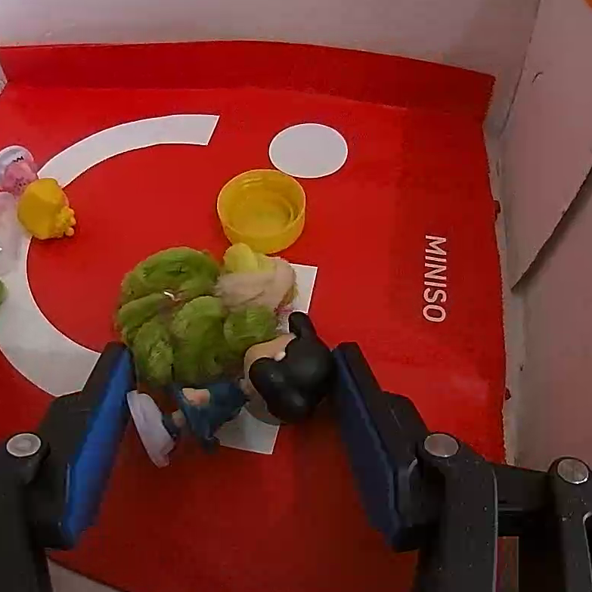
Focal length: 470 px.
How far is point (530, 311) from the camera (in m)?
0.13
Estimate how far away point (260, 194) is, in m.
0.16
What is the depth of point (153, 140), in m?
0.20
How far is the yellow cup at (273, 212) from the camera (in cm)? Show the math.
Actual span ~ 3.0 cm
Edge pixels: (217, 212), (305, 212)
Apparent span = 305 - 217 = 88 px
Distance = focal length * actual span / apparent span = 470 * 3.0 / 88 = 16.0 cm
